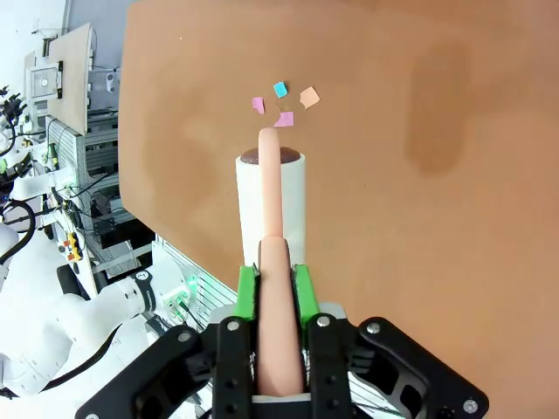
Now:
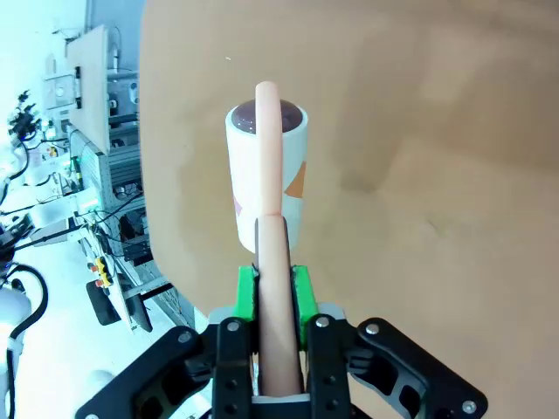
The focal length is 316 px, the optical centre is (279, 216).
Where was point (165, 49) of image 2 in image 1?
[142, 37]
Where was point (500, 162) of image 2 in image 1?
[303, 66]
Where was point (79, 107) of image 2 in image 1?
[59, 97]
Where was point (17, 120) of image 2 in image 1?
[4, 105]
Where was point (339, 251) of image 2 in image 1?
[235, 139]
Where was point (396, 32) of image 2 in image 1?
[257, 16]
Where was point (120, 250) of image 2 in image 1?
[91, 225]
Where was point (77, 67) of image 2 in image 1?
[60, 61]
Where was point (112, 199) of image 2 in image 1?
[86, 177]
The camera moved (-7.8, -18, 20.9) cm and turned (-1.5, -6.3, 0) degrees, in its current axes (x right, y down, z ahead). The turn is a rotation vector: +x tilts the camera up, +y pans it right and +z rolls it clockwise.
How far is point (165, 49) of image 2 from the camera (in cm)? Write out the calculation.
In image 1: (142, 37)
Lens distortion: too large to triangulate
Depth by eye ~ 43.6 cm
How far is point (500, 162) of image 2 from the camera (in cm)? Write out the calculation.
In image 1: (303, 66)
Lens distortion: too large to triangulate
Depth by eye ~ 18.0 cm
